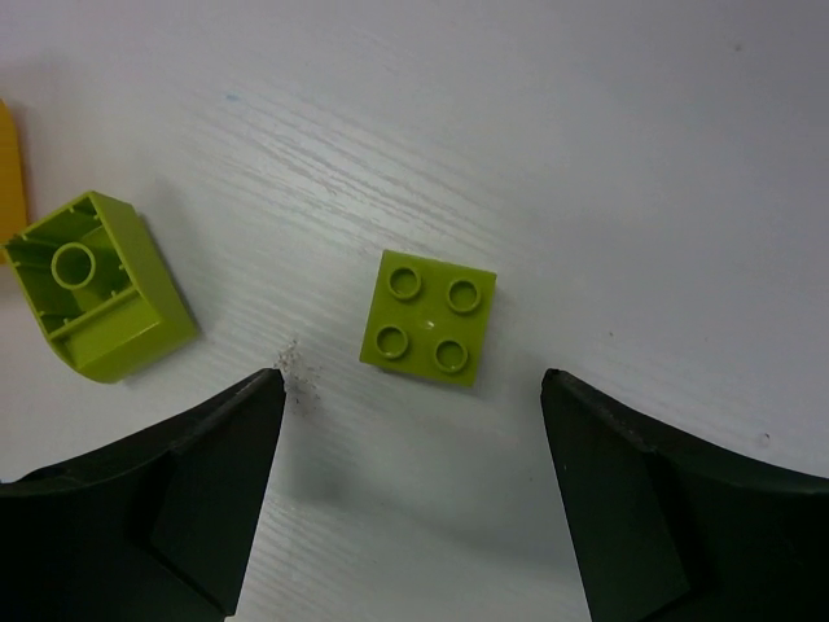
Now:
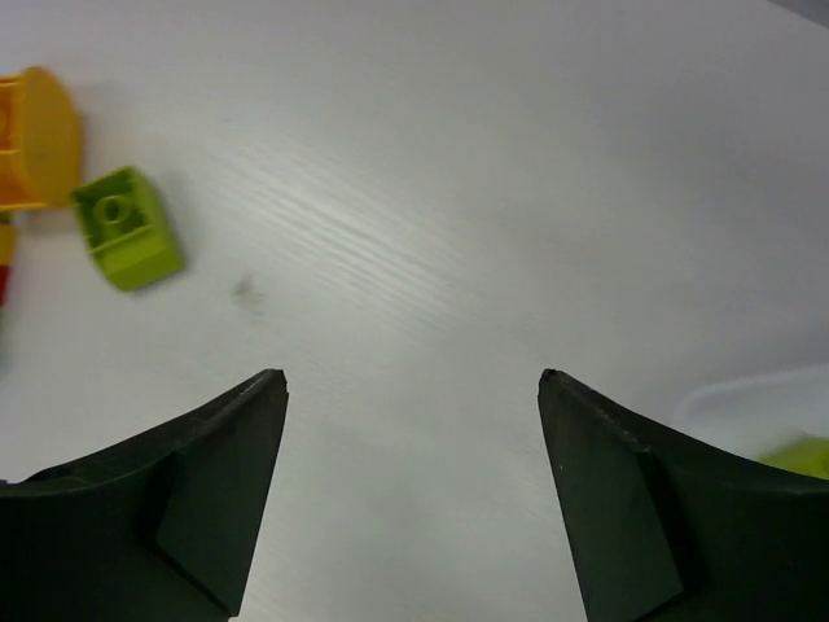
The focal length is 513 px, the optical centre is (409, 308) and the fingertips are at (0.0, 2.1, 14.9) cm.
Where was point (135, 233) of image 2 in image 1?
[114, 302]
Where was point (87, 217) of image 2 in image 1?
[39, 279]
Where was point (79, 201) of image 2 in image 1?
[23, 257]
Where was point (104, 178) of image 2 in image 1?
[57, 214]
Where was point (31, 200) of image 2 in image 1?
out of view
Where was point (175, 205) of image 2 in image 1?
[172, 238]
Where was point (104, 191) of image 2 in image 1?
[60, 235]
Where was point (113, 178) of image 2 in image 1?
[71, 212]
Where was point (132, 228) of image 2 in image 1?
[110, 293]
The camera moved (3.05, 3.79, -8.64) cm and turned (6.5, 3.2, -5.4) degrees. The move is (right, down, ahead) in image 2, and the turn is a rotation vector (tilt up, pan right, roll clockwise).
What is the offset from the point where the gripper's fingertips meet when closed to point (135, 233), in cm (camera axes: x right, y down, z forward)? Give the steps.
Same point in image 1: (114, 302)
Lens distortion: small
Corrected for the turn = (114, 302) rotated by (-6.5, -3.2, 5.4) degrees = (73, 331)
Shift in y = 331 − 233 = 98 px
Pixels from centre = 331 − 308 = 23 px
Depth = (focal length × move down − pixels from centre × move ahead) ÷ shift = (513 × 3.79 − 23 × (-8.64)) ÷ 98 = (1944.27 − (-198.72)) ÷ 98 = 2142.99 ÷ 98 = 21.9 cm
Right of the camera ≈ -11.9 cm
Down from the camera ≈ -3.2 cm
From the fingertips = (right, down, depth) − fingertips = (-11.9, -3.2, 21.9) − (0.0, 2.1, 14.9) = (-11.9, -5.3, 7.0) cm
Between the fingers? no
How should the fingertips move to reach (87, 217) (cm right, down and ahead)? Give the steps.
Same point in image 1: (39, 279)
Lens distortion: small
Corrected for the turn = (39, 279) rotated by (-6.5, -3.2, 5.4) degrees = (-3, 300)
Shift in x = -3 − 87 = -90 px
Pixels from centre = -3 − 409 = -412 px
Depth = (focal length × move right − pixels from centre × move ahead) ÷ shift = (513 × 3.05 − (-412) × (-8.64)) ÷ (-90) = (1564.65 − 3559.68) ÷ (-90) = -1995.03 ÷ (-90) = 22.2 cm
Right of the camera ≈ -14.2 cm
Down from the camera ≈ -4.0 cm
From the fingertips = (right, down, depth) − fingertips = (-14.2, -4.0, 22.2) − (0.0, 2.1, 14.9) = (-14.2, -6.1, 7.3) cm
Between the fingers? no
